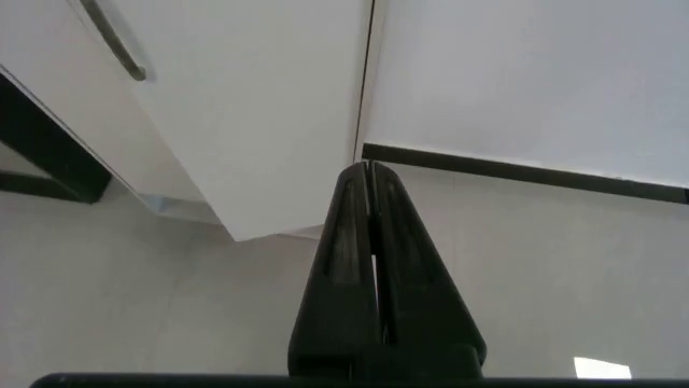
What distance is the spot at (108, 345) from the camera at, in inches? Answer: 37.2
What's the z-distance of the spot at (125, 229) from the camera, in inches? Answer: 42.7
How far does the camera sit from the spot at (115, 294), in inches? Answer: 39.4
Is the spot at (444, 247) less than 50 inches away from where the picture was taken? Answer: Yes.
At what distance from the camera does the spot at (18, 296) appear, in inches? Answer: 39.3
Give the depth of the spot at (90, 221) relative to the camera. I need it in inches. Answer: 42.9
